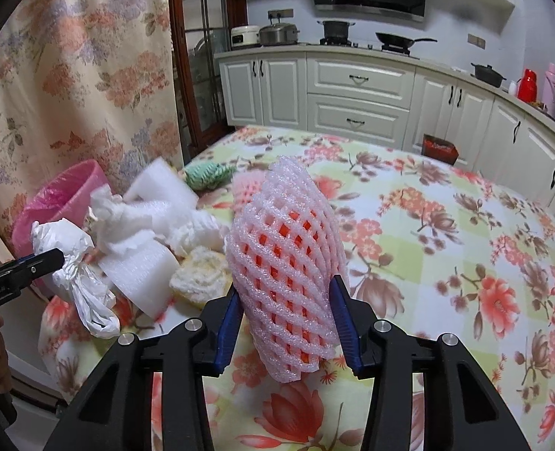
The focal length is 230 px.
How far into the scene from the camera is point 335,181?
33.2 centimetres

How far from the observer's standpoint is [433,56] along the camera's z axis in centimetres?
116.2

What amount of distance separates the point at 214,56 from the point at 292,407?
2138mm

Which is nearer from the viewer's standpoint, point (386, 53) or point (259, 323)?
point (259, 323)

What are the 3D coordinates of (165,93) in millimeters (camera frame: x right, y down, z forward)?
(-333, -383, 541)

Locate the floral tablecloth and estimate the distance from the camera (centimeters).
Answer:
(454, 262), 21.0 centimeters

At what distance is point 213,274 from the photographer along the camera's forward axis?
0.645ft

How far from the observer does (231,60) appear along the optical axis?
1488mm

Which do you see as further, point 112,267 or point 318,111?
point 318,111

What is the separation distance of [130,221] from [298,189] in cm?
18.0

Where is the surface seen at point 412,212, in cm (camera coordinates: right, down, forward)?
(18.0, -1.7, 27.2)

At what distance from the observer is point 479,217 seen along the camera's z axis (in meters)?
0.256

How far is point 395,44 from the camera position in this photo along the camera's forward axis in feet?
3.603

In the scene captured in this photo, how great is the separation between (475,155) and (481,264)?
156.5 centimetres

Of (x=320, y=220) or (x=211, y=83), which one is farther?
(x=211, y=83)

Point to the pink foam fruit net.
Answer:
(285, 270)

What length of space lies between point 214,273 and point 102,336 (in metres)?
0.125

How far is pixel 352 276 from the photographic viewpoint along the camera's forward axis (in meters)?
0.215

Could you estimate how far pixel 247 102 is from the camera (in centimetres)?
171.8
